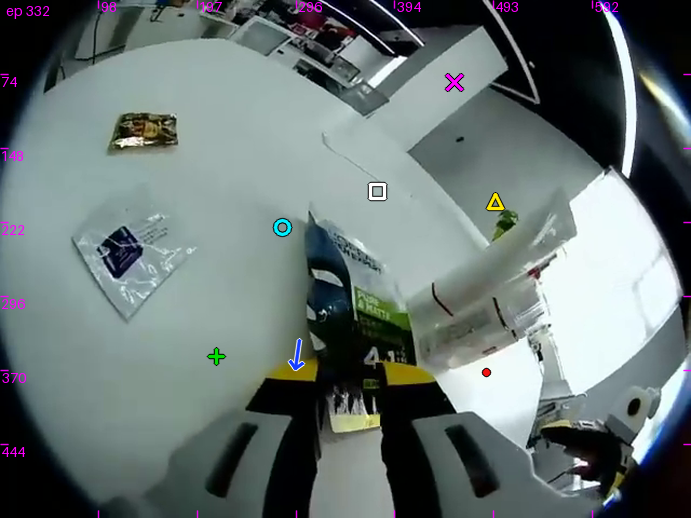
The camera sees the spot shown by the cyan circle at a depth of 16 cm.
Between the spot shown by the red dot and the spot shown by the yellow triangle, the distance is 264 cm.
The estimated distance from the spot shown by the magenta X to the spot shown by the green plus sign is 310 cm.
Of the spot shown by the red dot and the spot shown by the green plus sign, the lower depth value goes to the spot shown by the green plus sign.
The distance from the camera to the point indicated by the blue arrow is 9 cm.
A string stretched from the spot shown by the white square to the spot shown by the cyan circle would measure 22 cm.
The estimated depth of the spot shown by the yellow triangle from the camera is 226 cm.
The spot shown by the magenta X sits 190 cm from the camera.
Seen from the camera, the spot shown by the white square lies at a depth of 35 cm.
